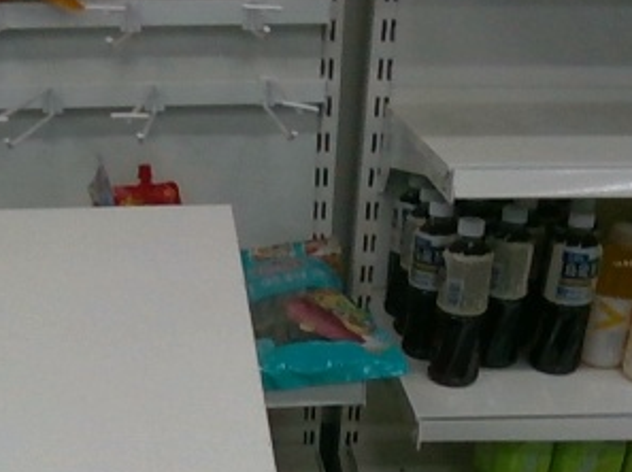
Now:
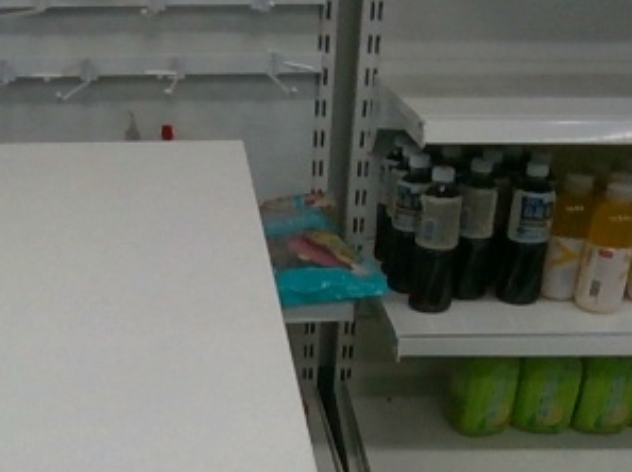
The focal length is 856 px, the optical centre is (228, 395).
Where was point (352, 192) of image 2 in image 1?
[359, 236]
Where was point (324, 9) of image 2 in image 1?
[327, 29]
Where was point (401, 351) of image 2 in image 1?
[421, 437]
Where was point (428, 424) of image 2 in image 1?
out of view
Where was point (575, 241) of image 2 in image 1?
[624, 302]
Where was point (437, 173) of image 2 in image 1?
[463, 225]
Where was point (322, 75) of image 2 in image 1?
[325, 105]
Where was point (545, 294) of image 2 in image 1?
[588, 361]
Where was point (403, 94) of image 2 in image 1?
[421, 131]
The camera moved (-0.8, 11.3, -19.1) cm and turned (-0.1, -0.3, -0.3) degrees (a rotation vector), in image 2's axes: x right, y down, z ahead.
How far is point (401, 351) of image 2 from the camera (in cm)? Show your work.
In image 1: (421, 437)
Lens distortion: small
Without the rotation = (421, 437) rotated by (0.1, 0.3, 0.3) degrees = (425, 437)
Disparity in y = 437 − 351 = 86 px
Pixels from centre = 437 − 395 = 42 px
Depth = (focal length × move down − pixels from centre × move ahead) / disparity = (856 × 11.3 − 42 × (-19.1)) / 86 = (9672.8 − (-802.2)) / 86 = 10475 / 86 = 121.8 cm
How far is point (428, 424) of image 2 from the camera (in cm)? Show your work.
In image 1: out of view, so can't triangulate
Depth by eye ≈ 148.8 cm
